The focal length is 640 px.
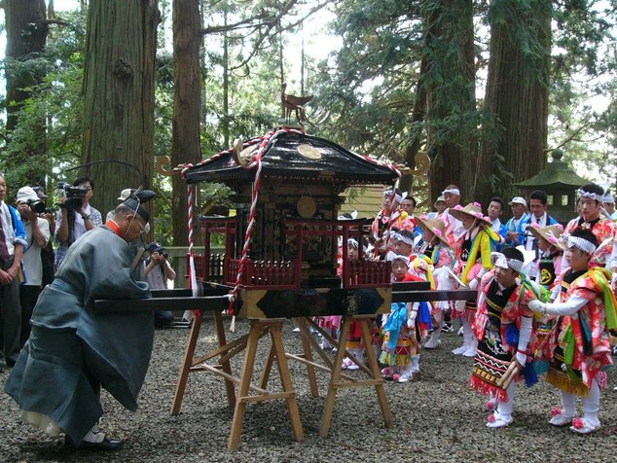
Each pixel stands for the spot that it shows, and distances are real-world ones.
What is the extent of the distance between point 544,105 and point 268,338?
24.8 feet

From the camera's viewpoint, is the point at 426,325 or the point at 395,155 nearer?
the point at 426,325

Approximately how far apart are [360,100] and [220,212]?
11.8 feet

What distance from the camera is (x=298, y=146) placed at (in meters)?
4.92

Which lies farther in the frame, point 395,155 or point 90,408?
point 395,155

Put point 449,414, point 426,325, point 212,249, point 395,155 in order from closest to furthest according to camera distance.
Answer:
point 449,414 < point 426,325 < point 212,249 < point 395,155

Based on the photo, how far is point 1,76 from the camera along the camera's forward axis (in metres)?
12.2

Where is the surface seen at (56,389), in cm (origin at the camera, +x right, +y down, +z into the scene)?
(-166, 104, 418)

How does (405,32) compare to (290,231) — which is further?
(405,32)

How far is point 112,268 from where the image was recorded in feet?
14.2

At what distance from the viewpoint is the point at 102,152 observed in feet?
26.3

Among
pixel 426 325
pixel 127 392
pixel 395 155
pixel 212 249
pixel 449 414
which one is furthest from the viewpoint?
pixel 395 155

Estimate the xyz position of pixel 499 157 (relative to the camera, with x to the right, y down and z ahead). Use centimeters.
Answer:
(347, -135, 1168)

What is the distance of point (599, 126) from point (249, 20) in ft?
31.8

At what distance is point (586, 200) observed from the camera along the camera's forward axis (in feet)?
21.7

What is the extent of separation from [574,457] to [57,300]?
3786 mm

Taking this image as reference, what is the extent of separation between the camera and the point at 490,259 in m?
7.68

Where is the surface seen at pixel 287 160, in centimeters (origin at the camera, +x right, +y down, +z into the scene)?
(-15, -52, 468)

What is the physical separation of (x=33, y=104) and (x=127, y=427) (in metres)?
7.07

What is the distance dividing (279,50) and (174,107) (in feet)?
28.8

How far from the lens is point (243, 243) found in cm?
523

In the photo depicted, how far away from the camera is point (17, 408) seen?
5639 millimetres

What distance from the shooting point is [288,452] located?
4574mm
